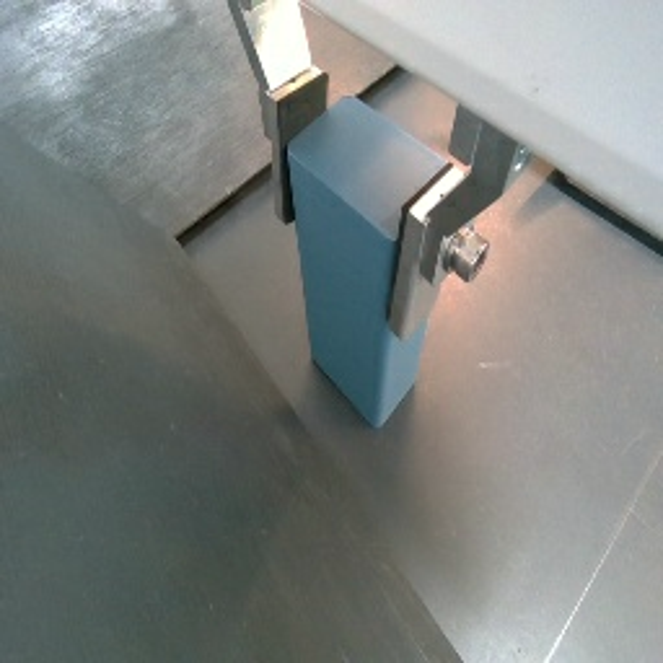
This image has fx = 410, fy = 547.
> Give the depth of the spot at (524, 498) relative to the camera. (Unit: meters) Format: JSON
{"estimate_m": 0.179}
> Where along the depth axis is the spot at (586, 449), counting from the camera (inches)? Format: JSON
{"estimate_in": 7.3}
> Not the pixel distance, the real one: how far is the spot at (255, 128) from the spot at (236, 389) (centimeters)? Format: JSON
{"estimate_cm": 15.8}
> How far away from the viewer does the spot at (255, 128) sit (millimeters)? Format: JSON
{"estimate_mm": 278}
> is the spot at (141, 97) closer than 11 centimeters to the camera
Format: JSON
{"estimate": false}
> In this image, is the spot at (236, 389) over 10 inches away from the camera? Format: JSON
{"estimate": false}
